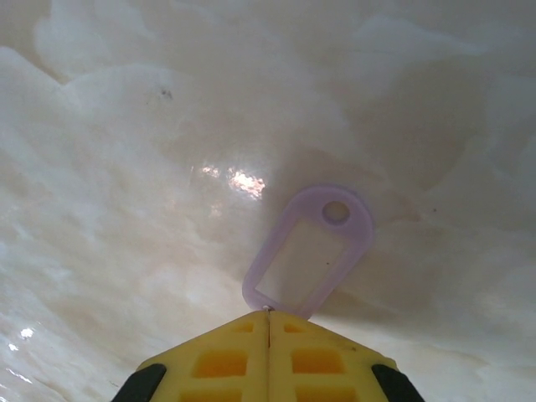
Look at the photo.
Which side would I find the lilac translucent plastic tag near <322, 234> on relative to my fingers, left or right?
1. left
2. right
2
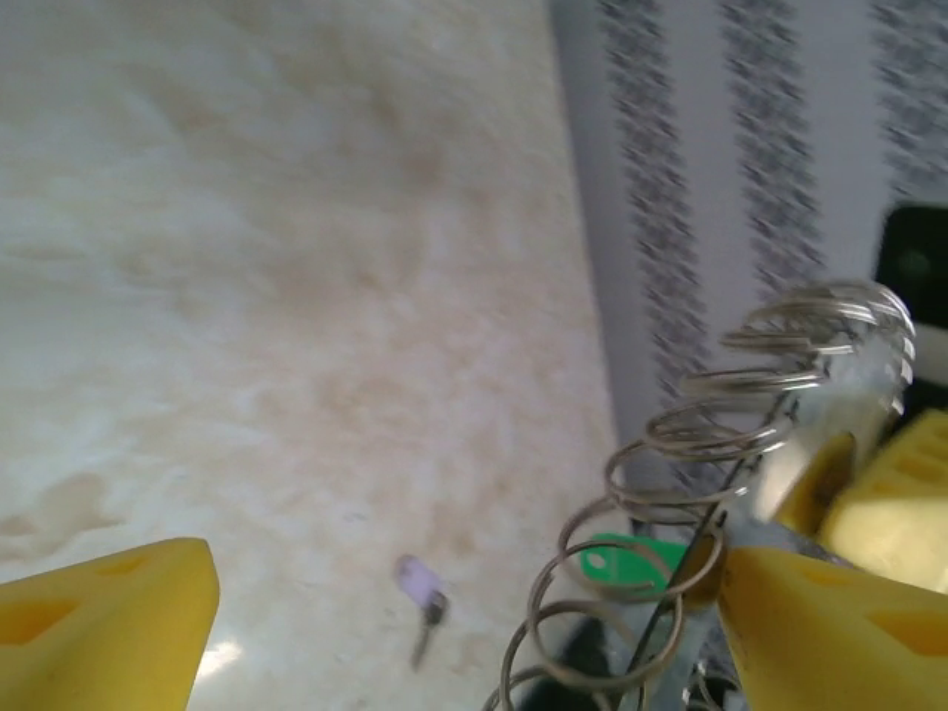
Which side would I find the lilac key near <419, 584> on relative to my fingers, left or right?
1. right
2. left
2
